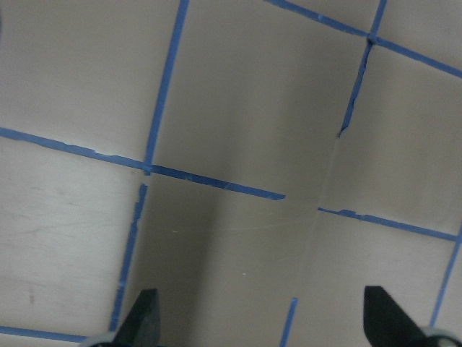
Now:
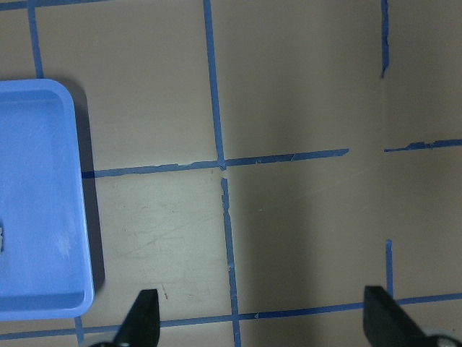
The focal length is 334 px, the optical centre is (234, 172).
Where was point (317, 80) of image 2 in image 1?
[277, 116]
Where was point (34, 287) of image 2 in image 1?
out of view
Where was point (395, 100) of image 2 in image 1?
[343, 162]
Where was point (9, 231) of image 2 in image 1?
out of view
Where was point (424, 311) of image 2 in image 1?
out of view
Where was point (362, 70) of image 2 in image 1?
[322, 122]
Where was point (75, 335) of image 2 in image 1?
out of view
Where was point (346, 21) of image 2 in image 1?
[323, 68]
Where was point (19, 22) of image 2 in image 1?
out of view
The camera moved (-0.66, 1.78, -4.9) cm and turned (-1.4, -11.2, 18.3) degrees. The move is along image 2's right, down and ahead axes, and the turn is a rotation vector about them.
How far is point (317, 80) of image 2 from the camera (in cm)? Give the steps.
In image 1: (277, 116)
Lens distortion: small
Corrected for the turn = (277, 116) rotated by (1.4, 11.2, -18.3) degrees = (323, 83)
Parallax in x = 323 - 317 = 6 px, too small to triangulate
Depth: about 47.0 cm
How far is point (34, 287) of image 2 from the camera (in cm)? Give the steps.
In image 1: out of view, so can't triangulate
Depth: about 49.8 cm
